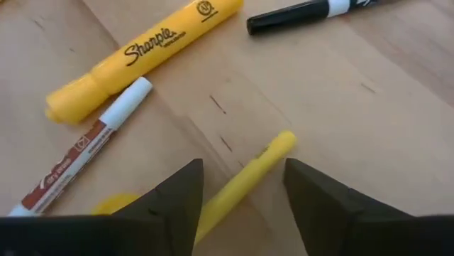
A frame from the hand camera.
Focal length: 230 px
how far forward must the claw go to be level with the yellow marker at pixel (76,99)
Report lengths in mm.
about 12 mm
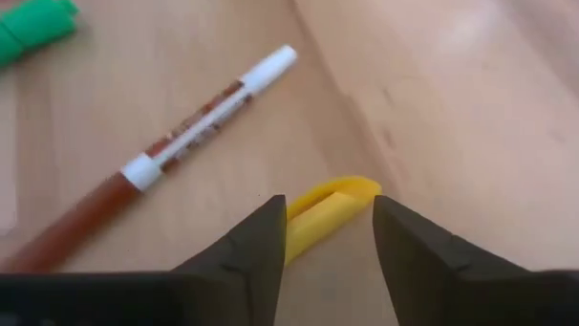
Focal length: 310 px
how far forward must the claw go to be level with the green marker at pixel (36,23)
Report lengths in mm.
about 53 mm
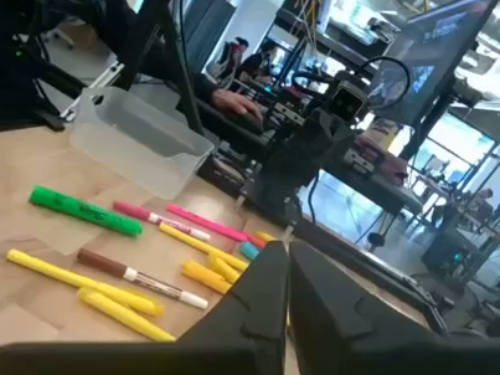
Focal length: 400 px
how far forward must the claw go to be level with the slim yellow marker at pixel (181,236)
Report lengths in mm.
about 365 mm
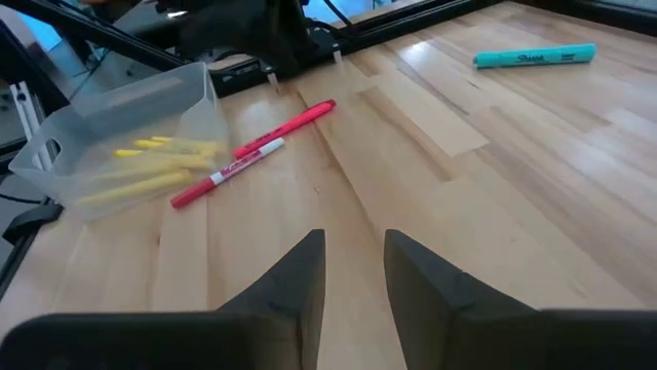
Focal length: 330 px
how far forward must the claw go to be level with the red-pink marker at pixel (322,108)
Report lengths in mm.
about 321 mm
